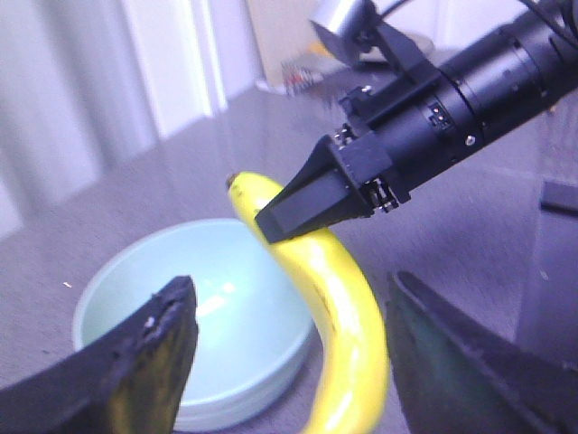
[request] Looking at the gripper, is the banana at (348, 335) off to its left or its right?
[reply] right
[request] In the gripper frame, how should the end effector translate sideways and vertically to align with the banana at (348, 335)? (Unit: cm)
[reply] right 3.2, down 7.5
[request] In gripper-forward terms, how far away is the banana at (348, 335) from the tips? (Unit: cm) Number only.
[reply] 9.3
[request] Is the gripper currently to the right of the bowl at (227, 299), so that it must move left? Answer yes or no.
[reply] Yes.
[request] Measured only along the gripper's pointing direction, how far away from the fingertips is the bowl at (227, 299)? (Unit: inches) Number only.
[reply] 11.6
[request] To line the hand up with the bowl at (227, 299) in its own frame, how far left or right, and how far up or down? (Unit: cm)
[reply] left 6.0, down 18.4
